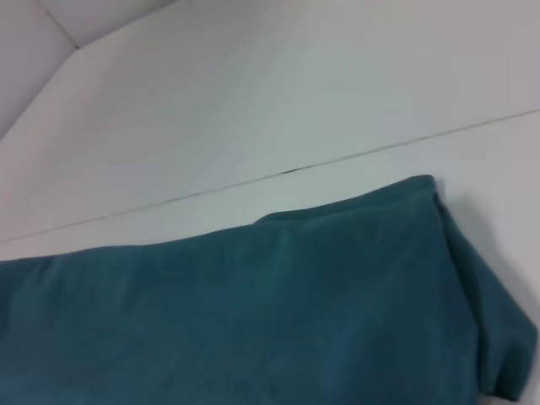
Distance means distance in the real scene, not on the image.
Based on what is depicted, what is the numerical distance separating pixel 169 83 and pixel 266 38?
0.161 metres

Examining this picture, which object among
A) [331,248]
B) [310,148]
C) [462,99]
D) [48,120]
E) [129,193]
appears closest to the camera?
[331,248]

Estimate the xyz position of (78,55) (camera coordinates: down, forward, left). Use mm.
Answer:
(-325, 1123, 428)

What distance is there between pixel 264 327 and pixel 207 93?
1.276 feet

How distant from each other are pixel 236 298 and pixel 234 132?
22.6 centimetres

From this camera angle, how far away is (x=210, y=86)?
2.126 feet

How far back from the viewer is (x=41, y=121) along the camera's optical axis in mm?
918

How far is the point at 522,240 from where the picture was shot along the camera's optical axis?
0.932 ft

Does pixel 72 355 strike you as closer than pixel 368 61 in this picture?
Yes

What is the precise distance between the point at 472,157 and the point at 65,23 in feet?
3.387

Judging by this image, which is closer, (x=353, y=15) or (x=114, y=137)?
(x=353, y=15)

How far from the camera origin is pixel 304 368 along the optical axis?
287mm

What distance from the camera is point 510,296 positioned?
0.248 m

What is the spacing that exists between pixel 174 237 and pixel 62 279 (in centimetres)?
13.4

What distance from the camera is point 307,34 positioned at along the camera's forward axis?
0.607 metres

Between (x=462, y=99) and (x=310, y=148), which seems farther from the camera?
(x=310, y=148)

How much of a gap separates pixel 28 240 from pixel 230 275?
347 millimetres

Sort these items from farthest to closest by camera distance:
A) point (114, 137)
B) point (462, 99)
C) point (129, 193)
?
point (114, 137) > point (129, 193) > point (462, 99)

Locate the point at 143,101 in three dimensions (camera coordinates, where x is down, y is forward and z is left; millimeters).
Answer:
(-147, 733, 188)

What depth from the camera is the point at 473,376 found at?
23.3cm

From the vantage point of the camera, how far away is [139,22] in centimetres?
104.4

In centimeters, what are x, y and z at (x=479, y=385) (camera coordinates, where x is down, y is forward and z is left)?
(8.2, 23.4, -9.3)

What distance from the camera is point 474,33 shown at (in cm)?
43.9
